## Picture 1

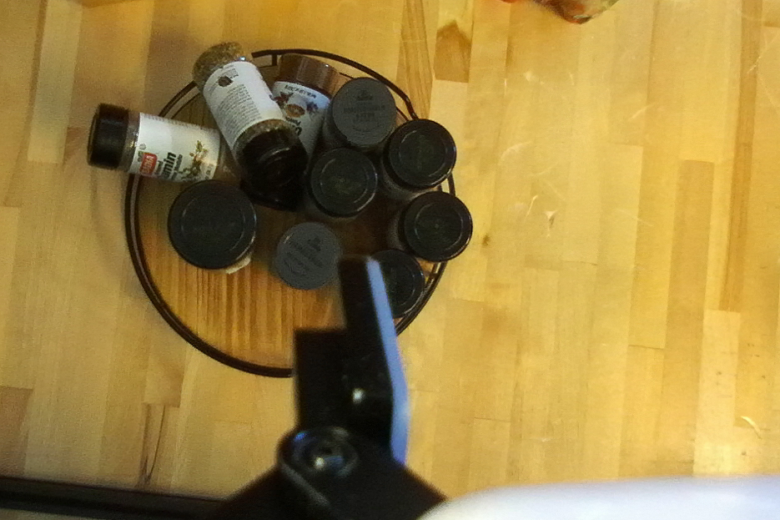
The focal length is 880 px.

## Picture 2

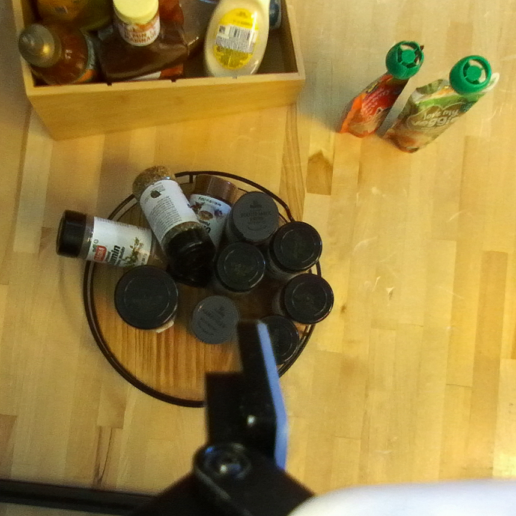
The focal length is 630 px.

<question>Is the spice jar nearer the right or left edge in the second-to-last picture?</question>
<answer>left</answer>
